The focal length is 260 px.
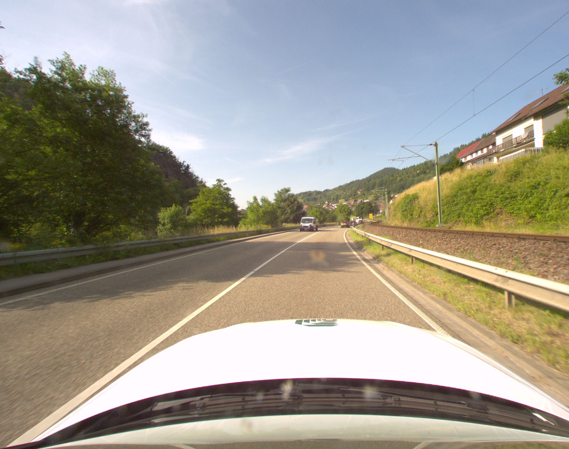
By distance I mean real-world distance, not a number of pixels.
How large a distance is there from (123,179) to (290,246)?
9284mm

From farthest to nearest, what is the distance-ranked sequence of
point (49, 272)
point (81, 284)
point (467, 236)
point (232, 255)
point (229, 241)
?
1. point (229, 241)
2. point (232, 255)
3. point (467, 236)
4. point (49, 272)
5. point (81, 284)

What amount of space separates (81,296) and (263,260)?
5.81 meters

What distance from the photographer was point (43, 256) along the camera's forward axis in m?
8.49

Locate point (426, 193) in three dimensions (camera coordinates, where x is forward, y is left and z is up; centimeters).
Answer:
(3064, -1796, 381)

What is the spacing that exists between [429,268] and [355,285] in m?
2.23

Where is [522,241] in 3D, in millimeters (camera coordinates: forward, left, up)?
(6868, -6993, -506)

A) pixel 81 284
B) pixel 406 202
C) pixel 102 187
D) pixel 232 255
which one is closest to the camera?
pixel 81 284

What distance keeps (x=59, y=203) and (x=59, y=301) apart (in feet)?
33.5

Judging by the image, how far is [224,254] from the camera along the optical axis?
41.5ft

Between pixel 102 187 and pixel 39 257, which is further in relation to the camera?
pixel 102 187

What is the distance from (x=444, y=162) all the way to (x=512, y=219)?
36109mm

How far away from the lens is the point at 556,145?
18.9 meters

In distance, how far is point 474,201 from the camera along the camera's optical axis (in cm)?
2165

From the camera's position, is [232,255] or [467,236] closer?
[467,236]

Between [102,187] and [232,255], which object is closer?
[232,255]

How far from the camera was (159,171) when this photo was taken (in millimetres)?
16144

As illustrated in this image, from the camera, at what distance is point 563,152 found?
60.2 feet

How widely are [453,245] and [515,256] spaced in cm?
324

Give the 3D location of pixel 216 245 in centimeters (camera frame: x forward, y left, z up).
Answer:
(1617, 400, -125)

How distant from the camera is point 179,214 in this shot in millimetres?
46830

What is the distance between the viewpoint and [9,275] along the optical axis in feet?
24.6

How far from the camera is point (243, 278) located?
716 centimetres
